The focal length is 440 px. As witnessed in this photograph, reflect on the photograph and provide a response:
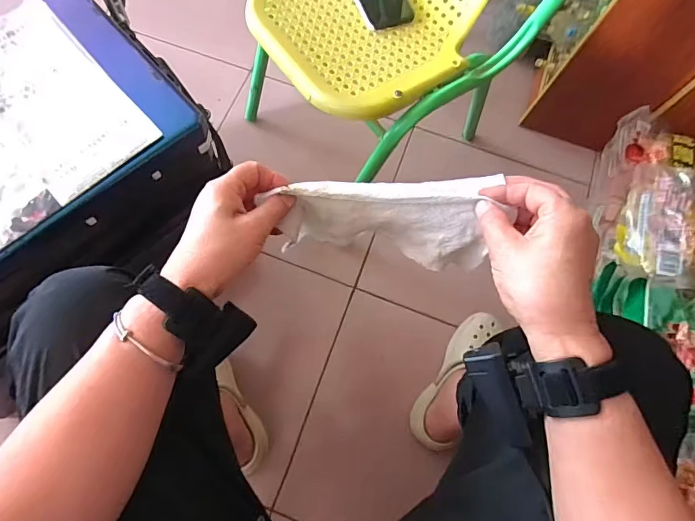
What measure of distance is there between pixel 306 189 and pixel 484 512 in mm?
294

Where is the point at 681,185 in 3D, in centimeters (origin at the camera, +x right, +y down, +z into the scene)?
(51.6, -11.9, 71.2)

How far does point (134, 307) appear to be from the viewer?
0.31 meters

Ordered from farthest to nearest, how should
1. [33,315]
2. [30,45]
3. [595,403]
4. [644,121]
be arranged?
[644,121], [30,45], [33,315], [595,403]

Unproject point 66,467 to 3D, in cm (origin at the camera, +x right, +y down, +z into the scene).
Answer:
(-17.3, 12.7, 26.7)

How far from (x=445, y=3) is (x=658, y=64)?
385 millimetres

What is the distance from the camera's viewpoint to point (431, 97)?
0.62 m

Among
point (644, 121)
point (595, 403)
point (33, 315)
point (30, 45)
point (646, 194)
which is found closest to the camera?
point (595, 403)

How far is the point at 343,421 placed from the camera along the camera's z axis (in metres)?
0.98

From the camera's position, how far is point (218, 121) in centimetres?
93.6

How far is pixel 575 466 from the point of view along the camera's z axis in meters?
0.30

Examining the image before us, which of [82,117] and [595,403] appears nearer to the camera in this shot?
[595,403]

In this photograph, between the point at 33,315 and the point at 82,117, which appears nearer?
the point at 33,315

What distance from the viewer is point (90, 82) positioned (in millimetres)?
498

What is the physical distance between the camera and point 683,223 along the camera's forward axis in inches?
26.96

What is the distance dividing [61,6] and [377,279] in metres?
0.67

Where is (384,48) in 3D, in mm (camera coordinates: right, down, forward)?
(54, -313, 633)

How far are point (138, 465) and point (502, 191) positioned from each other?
0.35m

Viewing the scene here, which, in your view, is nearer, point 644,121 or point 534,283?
point 534,283

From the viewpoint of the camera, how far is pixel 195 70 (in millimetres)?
968

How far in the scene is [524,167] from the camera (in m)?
1.00

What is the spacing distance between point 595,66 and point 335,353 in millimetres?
761

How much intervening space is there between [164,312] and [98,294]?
74 mm
